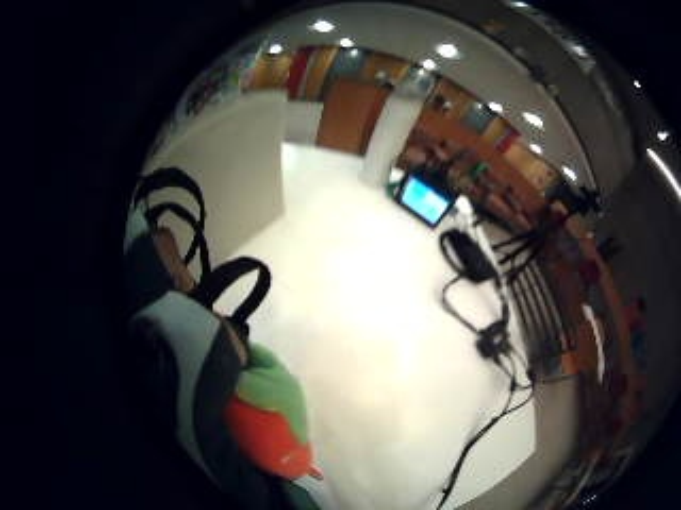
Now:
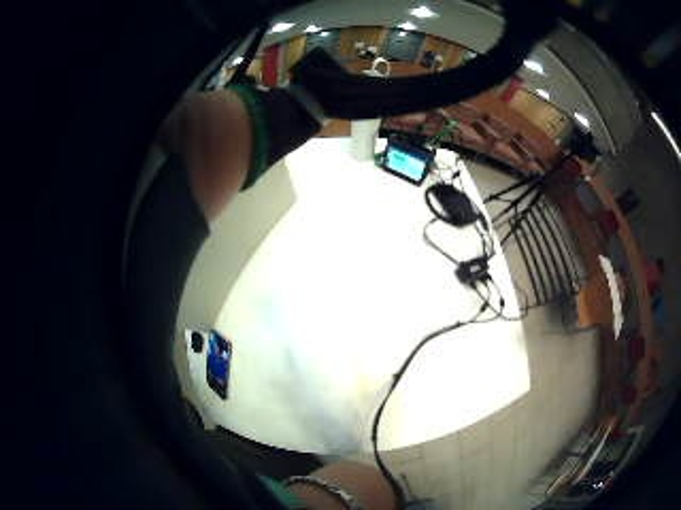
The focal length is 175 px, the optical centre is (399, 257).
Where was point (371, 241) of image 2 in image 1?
[377, 289]
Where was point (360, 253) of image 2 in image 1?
[362, 305]
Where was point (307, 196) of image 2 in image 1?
[301, 212]
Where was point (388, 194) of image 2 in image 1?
[400, 232]
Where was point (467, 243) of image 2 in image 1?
[482, 303]
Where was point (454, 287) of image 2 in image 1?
[469, 354]
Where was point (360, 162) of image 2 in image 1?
[371, 188]
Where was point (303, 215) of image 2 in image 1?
[291, 236]
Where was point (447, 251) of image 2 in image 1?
[463, 311]
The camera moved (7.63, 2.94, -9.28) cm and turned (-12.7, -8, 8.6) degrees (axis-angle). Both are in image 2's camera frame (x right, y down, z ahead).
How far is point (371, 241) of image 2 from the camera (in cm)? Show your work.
In image 1: (377, 289)
Lens distortion: small
With the camera's turn undone = (377, 289) rotated by (12.7, 8, -8.6) degrees = (404, 251)
Disparity in x = 404 - 371 = 33 px
Pixels from centre = 404 - 399 = 5 px
Depth = (focal length · move right - pixels from centre · move ahead) / disparity = (175 · 7.63 - 5 · (-9.28)) / 33 = (1335.25 - (-46.4)) / 33 = 1381.65 / 33 = 41.9 cm
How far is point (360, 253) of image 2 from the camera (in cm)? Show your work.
In image 1: (362, 305)
Lens distortion: small
With the camera's turn undone = (362, 305) rotated by (12.7, 8, -8.6) degrees = (392, 268)
Disparity in x = 392 - 360 = 32 px
Pixels from centre = 392 - 399 = -7 px
Depth = (focal length · move right - pixels from centre · move ahead) / disparity = (175 · 7.63 - (-7) · (-9.28)) / 32 = (1335.25 - 64.96) / 32 = 1270.29 / 32 = 39.7 cm
